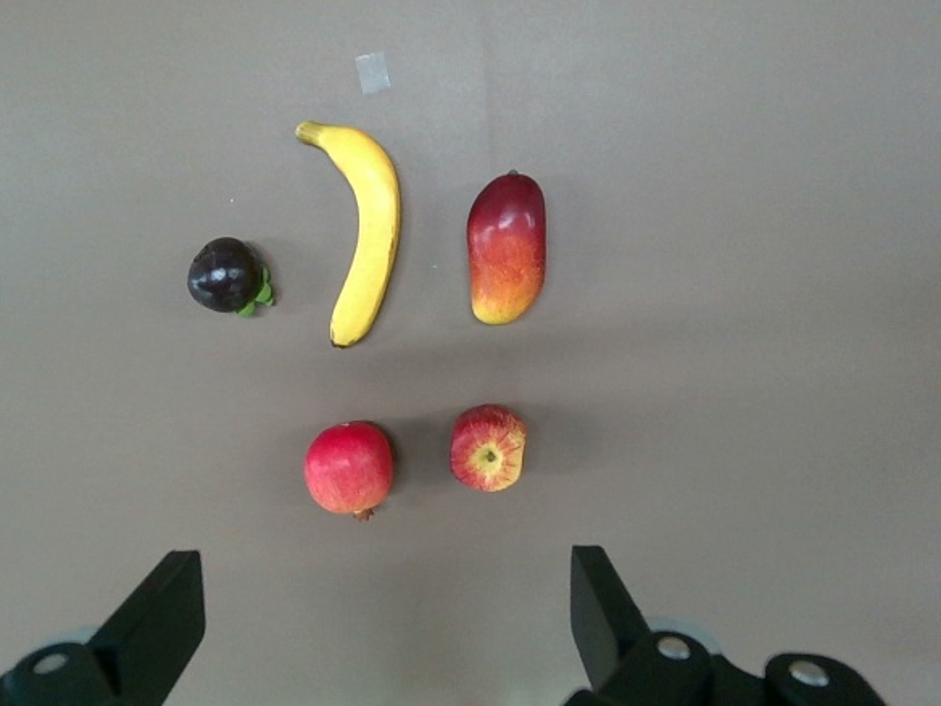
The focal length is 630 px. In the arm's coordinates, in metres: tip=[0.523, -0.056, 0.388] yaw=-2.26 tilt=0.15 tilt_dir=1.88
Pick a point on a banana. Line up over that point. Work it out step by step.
Banana: at (363, 161)
Spot straight below the gripper: (455, 301)
Gap right in the picture ≈ -0.072 m
Gap up in the picture ≈ 0.120 m
Picture right, in the arm's axes = (cos(yaw), sin(yaw)) = (cos(-2.26), sin(-2.26)) = (-0.636, -0.772)
Picture up, in the arm's axes = (-sin(yaw), cos(yaw)) = (0.772, -0.636)
Move = gap right × picture right + gap up × picture up = -0.072 × (-0.636, -0.772) + 0.120 × (0.772, -0.636) = (0.138, -0.021) m
Target = tip + move = (0.523, -0.056) + (0.138, -0.021) = (0.661, -0.077) m
Length of the move = √(0.138² + (-0.021)²) = 0.140 m
Already lined up (within 0.02 m)? 0.140 ≥ 0.02, so no
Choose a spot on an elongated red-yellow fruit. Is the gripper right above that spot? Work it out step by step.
Elongated red-yellow fruit: at (509, 213)
Spot straight below the gripper: (455, 301)
Gap right in the picture ≈ 0.044 m
Gap up in the picture ≈ 0.077 m
Picture right, in the arm's axes = (cos(yaw), sin(yaw)) = (cos(-2.26), sin(-2.26)) = (-0.636, -0.772)
Picture up, in the arm's axes = (-sin(yaw), cos(yaw)) = (0.772, -0.636)
Move = gap right × picture right + gap up × picture up = 0.044 × (-0.636, -0.772) + 0.077 × (0.772, -0.636) = (0.031, -0.083) m
Target = tip + move = (0.523, -0.056) + (0.031, -0.083) = (0.554, -0.139) m
Length of the move = √(0.031² + (-0.083)²) = 0.089 m
Lined up (within 0.02 m)? 0.089 ≥ 0.02, so no
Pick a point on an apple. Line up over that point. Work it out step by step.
Apple: at (487, 444)
Spot straight below the gripper: (455, 301)
Gap right in the picture ≈ 0.026 m
Gap up in the picture ≈ -0.109 m
Picture right, in the arm's axes = (cos(yaw), sin(yaw)) = (cos(-2.26), sin(-2.26)) = (-0.636, -0.772)
Picture up, in the arm's axes = (-sin(yaw), cos(yaw)) = (0.772, -0.636)
Move = gap right × picture right + gap up × picture up = 0.026 × (-0.636, -0.772) + (-0.109) × (0.772, -0.636) = (-0.101, 0.049) m
Target = tip + move = (0.523, -0.056) + (-0.101, 0.049) = (0.422, -0.007) m
Length of the move = √((-0.101)² + 0.049²) = 0.112 m
Already lined up (within 0.02 m)? 0.112 ≥ 0.02, so no
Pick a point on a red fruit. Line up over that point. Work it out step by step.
Red fruit: at (348, 463)
Spot straight below the gripper: (455, 301)
Gap right in the picture ≈ -0.089 m
Gap up in the picture ≈ -0.126 m
Picture right, in the arm's axes = (cos(yaw), sin(yaw)) = (cos(-2.26), sin(-2.26)) = (-0.636, -0.772)
Picture up, in the arm's axes = (-sin(yaw), cos(yaw)) = (0.772, -0.636)
Move = gap right × picture right + gap up × picture up = -0.089 × (-0.636, -0.772) + (-0.126) × (0.772, -0.636) = (-0.041, 0.149) m
Target = tip + move = (0.523, -0.056) + (-0.041, 0.149) = (0.482, 0.093) m
Length of the move = √((-0.041)² + 0.149²) = 0.155 m
Already lined up (within 0.02 m)? 0.155 ≥ 0.02, so no
